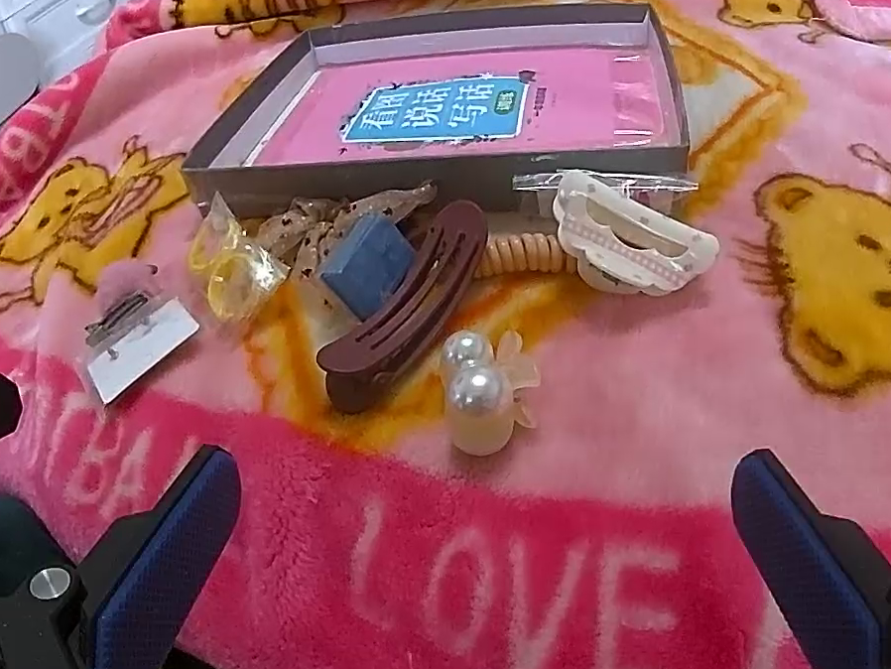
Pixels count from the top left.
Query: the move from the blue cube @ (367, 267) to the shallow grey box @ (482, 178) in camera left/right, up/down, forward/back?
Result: 5.1 centimeters to the right, 4.8 centimeters up, 4.4 centimeters forward
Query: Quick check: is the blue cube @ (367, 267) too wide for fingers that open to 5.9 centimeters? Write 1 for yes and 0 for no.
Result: 0
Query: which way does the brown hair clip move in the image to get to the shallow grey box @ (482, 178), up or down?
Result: up
